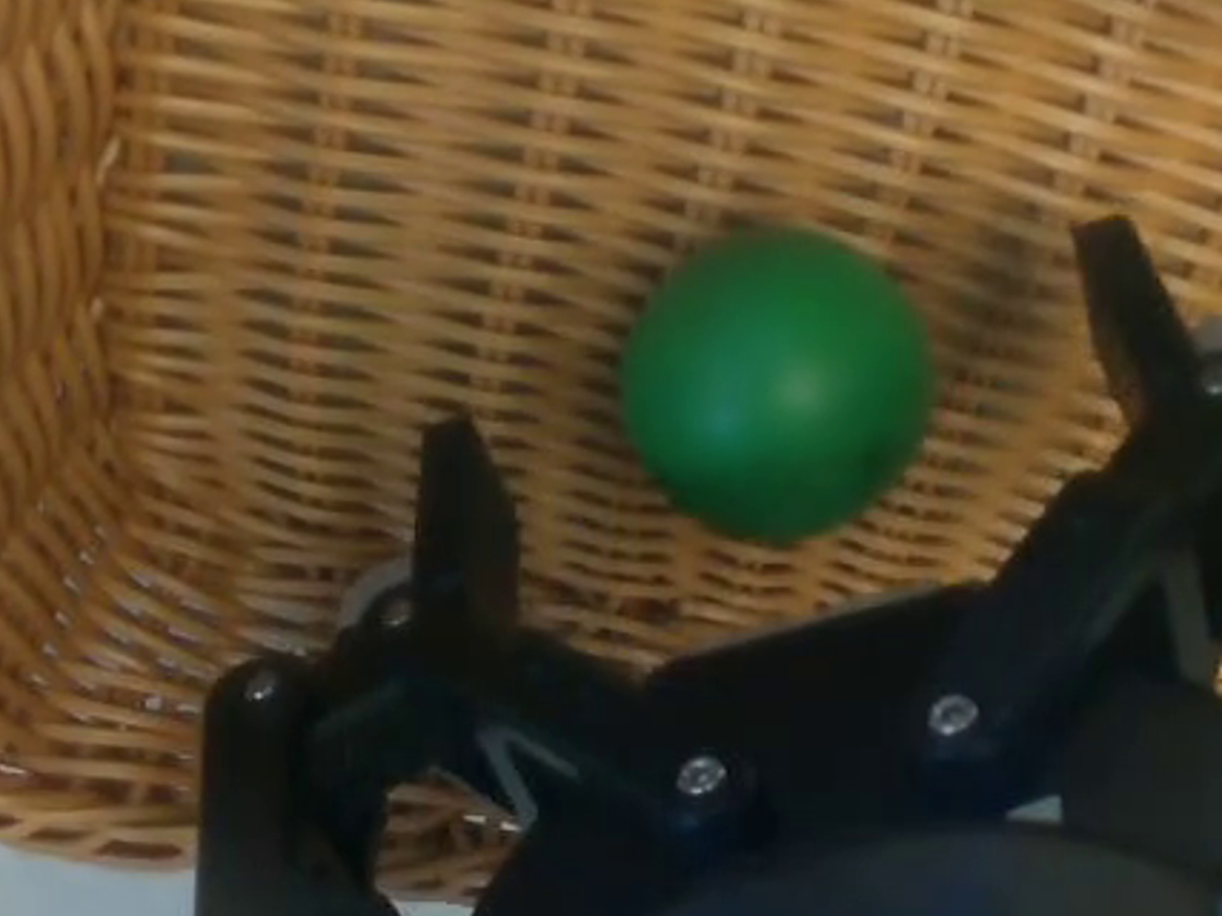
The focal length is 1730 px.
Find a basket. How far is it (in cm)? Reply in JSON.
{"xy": [170, 190], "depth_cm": 24.8}
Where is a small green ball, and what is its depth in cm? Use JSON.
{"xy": [779, 379], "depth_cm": 22.9}
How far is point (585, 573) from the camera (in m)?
0.293
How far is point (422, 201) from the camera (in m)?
0.250
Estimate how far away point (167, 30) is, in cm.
23.4
